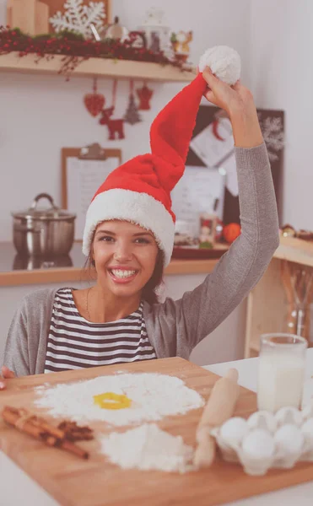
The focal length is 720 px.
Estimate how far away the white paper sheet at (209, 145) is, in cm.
334.2
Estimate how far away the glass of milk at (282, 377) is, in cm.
100.2
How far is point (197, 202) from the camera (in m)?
3.350
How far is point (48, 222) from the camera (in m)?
2.727
